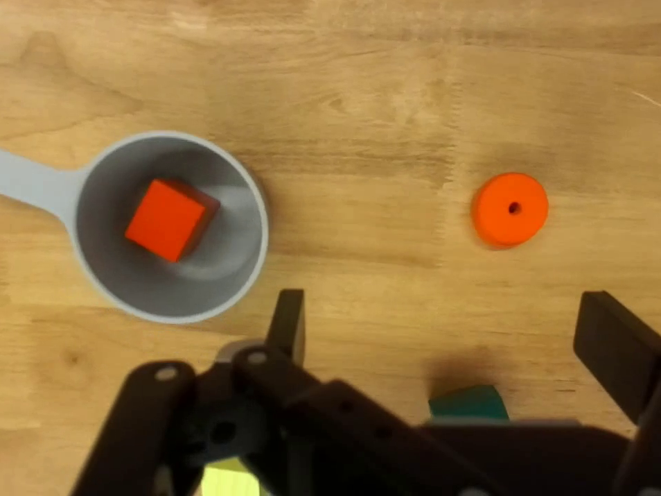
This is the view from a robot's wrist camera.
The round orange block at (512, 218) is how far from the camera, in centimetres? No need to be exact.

26 centimetres

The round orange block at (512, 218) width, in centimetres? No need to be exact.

4 centimetres

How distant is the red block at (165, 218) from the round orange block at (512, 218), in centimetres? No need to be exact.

17 centimetres

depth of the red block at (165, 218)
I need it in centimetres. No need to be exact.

24 centimetres

